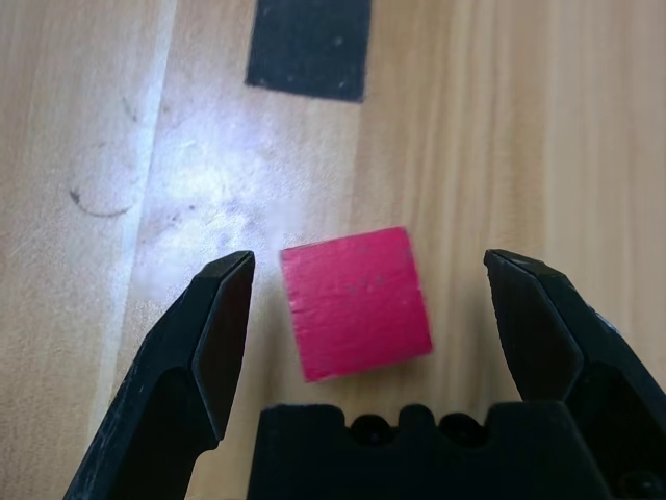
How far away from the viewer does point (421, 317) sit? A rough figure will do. Point (421, 317) sits about 12 centimetres away.
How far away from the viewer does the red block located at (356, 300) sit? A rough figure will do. The red block located at (356, 300) sits about 12 centimetres away.
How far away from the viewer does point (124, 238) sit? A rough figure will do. Point (124, 238) sits about 15 centimetres away.
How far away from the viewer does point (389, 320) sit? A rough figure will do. Point (389, 320) sits about 12 centimetres away.
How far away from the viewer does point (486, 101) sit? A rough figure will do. Point (486, 101) sits about 17 centimetres away.
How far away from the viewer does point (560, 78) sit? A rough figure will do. Point (560, 78) sits about 18 centimetres away.
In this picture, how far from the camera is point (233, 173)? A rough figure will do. 16 centimetres.
